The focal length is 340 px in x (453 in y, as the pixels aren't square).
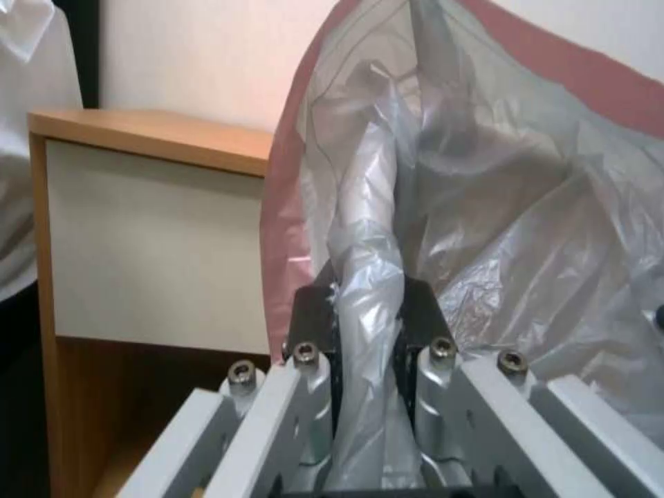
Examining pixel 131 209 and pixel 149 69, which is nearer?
pixel 131 209

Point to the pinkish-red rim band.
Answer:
(553, 57)

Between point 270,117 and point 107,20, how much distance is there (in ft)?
0.951

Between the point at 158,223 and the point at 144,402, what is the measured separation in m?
0.375

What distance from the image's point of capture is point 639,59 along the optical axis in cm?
67.1

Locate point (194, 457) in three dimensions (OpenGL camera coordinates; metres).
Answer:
(-0.031, -0.034, -0.074)

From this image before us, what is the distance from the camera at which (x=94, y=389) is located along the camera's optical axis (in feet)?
1.397

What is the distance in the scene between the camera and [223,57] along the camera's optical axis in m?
0.594

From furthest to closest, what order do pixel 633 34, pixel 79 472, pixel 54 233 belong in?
pixel 633 34
pixel 79 472
pixel 54 233

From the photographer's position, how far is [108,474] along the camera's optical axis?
0.474 m

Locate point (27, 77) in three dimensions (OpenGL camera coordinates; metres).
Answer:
(-0.345, 0.149, -0.371)

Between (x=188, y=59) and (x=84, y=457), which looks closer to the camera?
(x=84, y=457)

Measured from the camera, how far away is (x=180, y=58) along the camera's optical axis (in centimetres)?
58.3

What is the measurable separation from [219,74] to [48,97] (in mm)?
257

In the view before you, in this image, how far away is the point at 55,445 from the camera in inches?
14.59

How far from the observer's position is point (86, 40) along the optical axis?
53.2cm

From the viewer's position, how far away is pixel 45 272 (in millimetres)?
324

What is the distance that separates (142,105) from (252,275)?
40.3 centimetres
